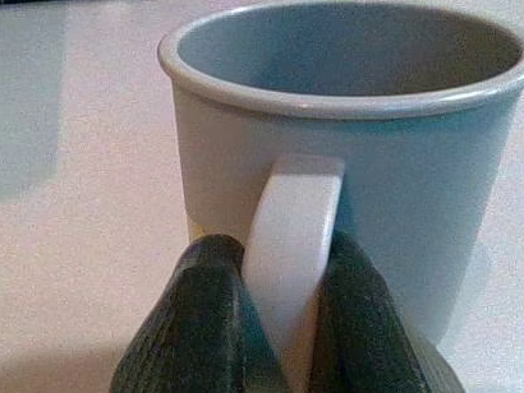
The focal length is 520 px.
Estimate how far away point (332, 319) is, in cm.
6.9
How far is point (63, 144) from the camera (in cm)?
30.7
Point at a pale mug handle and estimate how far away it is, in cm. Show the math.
Location: (293, 222)
Opposite edges: (271, 348), (304, 155)
Apparent size = sqrt((304 - 271)^2 + (348 - 155)^2) = 196 px
Real size: about 3.3 cm
Distance = focal length * real size / apparent size = 520 * 3.3 / 196 = 8.8 cm
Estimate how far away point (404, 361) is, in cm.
6.3
